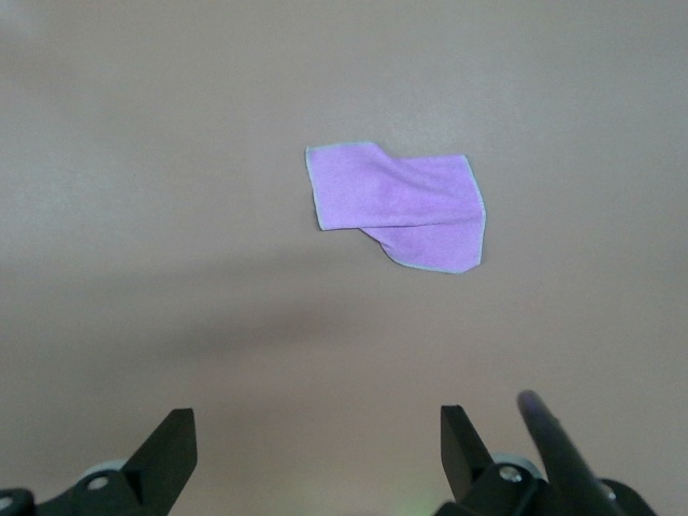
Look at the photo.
### Please report the distance between the lens and the point at (638, 278).
61.3 cm

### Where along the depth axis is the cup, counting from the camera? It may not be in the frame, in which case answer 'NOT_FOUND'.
NOT_FOUND

### How far away from the viewer does the point at (550, 98) sit?
57.4 cm

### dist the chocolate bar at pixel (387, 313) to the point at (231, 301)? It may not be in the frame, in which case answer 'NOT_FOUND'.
NOT_FOUND

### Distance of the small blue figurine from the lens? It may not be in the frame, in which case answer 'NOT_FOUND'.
NOT_FOUND

### Point to the towel, then give the depth in cm. It may not be in the frame, in which case answer 'NOT_FOUND'.
(401, 203), 59.5 cm

